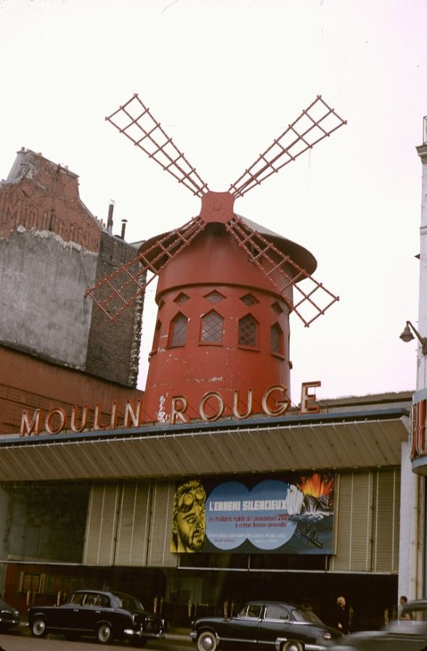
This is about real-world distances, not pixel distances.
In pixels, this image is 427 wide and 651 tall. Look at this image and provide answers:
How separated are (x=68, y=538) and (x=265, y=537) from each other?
745 cm

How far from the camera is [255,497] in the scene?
70.8ft

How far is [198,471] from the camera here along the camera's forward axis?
22.4 m

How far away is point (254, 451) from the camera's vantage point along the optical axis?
69.6 ft

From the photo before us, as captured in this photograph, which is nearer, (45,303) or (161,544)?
(161,544)

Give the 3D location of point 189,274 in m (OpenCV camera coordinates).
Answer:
(-0.68, -1.42, 27.06)

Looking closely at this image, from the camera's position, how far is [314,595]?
20.9 meters

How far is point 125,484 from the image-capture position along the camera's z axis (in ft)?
78.7

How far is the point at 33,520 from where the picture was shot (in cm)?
2717

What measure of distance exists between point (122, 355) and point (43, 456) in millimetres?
9896

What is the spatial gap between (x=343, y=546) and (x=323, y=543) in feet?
1.46

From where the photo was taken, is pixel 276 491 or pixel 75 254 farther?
pixel 75 254

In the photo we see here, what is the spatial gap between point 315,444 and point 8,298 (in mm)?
13922

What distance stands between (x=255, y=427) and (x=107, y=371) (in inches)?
541

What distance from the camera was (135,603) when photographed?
19.5 meters

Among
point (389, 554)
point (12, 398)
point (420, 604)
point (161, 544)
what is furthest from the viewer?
point (12, 398)

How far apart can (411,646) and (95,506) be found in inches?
561

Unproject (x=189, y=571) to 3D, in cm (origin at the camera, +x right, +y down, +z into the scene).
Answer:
(-57, 574, 2253)

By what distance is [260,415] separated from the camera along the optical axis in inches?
881

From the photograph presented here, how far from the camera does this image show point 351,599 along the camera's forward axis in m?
20.2

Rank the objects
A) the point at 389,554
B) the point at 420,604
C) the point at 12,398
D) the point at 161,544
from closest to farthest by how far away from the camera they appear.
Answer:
the point at 420,604, the point at 389,554, the point at 161,544, the point at 12,398

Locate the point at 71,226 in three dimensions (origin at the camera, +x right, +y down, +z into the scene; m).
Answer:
(-4.87, -3.39, 33.19)

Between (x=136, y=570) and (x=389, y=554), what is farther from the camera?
(x=136, y=570)
